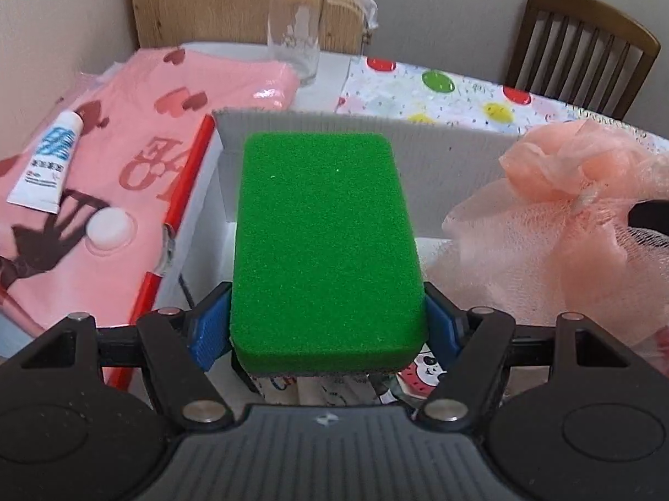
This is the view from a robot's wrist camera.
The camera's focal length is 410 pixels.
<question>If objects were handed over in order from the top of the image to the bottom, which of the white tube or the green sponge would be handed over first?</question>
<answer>the white tube</answer>
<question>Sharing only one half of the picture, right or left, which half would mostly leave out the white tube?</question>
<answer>right</answer>
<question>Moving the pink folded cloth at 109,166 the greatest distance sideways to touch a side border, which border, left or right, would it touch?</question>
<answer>right</answer>
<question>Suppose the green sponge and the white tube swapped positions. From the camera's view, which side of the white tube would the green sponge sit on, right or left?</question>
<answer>left</answer>
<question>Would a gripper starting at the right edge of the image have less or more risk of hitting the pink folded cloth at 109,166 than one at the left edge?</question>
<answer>less</answer>
